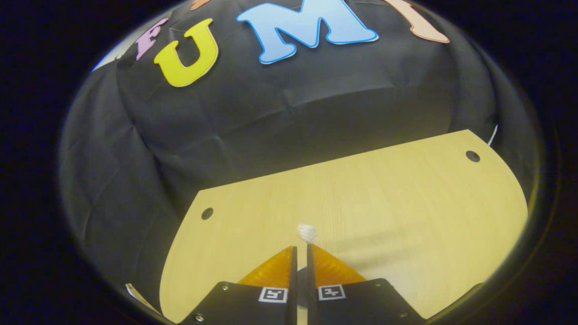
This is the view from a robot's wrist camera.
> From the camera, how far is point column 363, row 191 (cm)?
34.0 cm
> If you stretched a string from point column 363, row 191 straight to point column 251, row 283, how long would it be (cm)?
33.3 cm
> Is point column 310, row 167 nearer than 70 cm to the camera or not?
yes
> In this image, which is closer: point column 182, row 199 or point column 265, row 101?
point column 265, row 101
